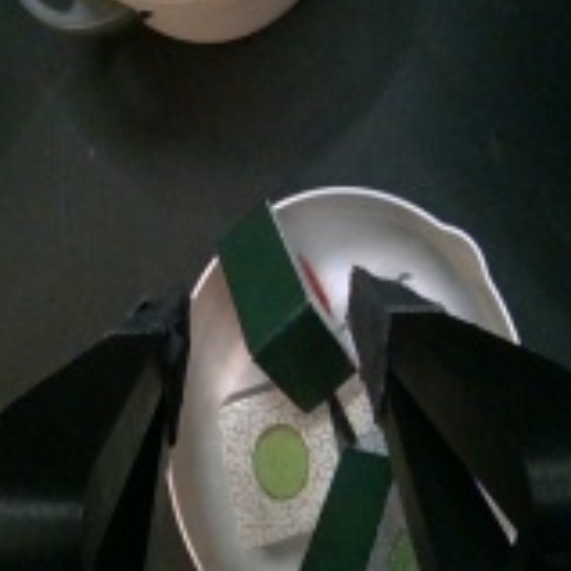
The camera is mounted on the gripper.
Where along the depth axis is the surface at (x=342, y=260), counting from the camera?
about 7.7 inches
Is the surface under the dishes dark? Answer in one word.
Yes
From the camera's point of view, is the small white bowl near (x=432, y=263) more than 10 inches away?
no
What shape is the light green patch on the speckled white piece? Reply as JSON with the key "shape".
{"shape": "oval"}
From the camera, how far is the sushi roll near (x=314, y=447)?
about 7.2 inches
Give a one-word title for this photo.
Gripping
